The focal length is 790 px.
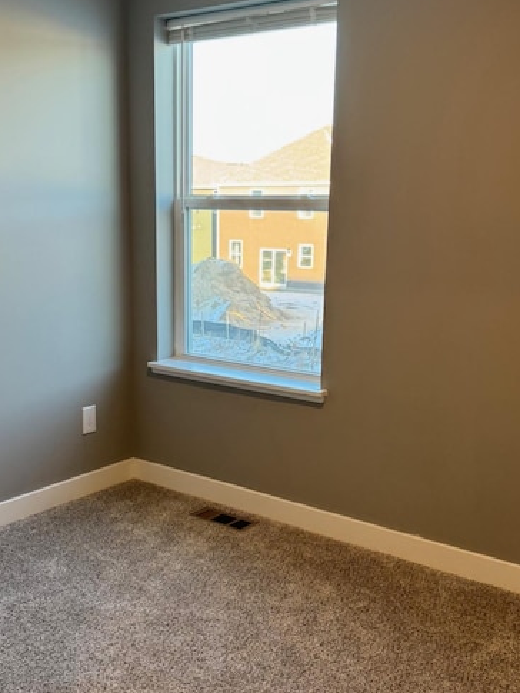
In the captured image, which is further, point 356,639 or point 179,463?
point 179,463

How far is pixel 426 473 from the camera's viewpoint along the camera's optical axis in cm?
289

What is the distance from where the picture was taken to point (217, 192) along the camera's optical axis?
3.42 metres

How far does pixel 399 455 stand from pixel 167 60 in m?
1.91

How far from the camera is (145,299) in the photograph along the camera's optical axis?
3.58 metres

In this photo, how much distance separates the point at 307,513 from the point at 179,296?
1.13 metres

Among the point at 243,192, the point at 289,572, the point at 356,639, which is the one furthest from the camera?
the point at 243,192

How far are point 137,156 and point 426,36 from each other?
1343 mm

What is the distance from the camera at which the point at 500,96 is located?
2.61 metres

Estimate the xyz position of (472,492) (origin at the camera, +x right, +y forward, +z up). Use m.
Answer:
(0.73, 2.80, -0.51)

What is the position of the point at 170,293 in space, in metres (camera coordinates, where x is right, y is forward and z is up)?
(-0.41, 3.59, 0.24)

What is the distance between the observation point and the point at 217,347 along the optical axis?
11.6 ft

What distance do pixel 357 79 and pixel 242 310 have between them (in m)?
1.04

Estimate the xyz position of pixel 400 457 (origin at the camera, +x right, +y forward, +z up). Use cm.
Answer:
(51, 294, -41)

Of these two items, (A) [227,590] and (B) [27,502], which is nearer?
(A) [227,590]

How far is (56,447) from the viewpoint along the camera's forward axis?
3.34 m

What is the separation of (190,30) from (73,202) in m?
0.85

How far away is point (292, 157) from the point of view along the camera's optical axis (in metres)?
3.17

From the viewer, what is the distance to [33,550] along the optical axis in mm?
2896

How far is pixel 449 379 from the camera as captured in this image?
280 centimetres

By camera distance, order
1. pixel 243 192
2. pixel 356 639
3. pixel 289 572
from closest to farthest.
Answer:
pixel 356 639 → pixel 289 572 → pixel 243 192

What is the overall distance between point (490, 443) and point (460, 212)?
78 centimetres

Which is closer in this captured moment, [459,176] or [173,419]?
[459,176]
